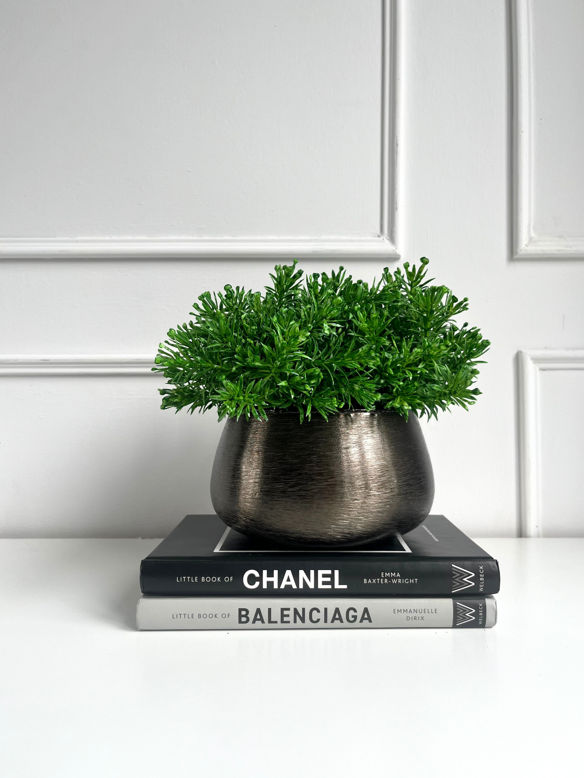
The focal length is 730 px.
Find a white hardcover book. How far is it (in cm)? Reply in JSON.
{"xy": [317, 611], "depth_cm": 39.2}
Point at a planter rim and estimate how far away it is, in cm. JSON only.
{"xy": [317, 415], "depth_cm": 40.1}
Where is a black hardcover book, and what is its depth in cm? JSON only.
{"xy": [317, 569], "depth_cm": 38.9}
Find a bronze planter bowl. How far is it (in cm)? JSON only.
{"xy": [323, 478], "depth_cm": 39.3}
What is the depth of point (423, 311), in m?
0.404
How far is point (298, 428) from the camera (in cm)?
40.1
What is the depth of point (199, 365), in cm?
38.8
